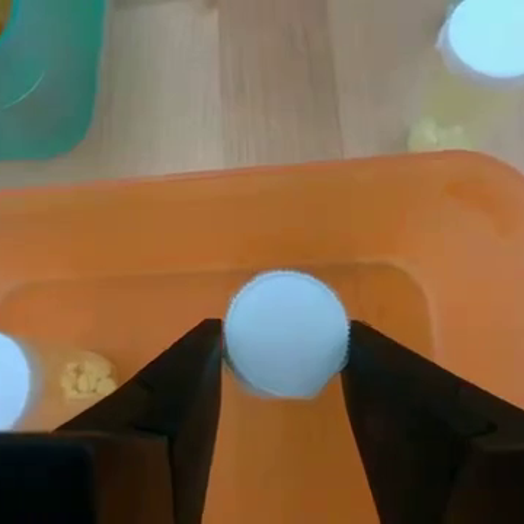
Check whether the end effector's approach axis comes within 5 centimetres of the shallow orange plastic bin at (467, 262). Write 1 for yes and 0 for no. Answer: 0
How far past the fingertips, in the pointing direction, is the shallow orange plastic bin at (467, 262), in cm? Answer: The shallow orange plastic bin at (467, 262): 4.1 centimetres.
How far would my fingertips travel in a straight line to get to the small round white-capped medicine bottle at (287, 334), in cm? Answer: About 1.2 centimetres.
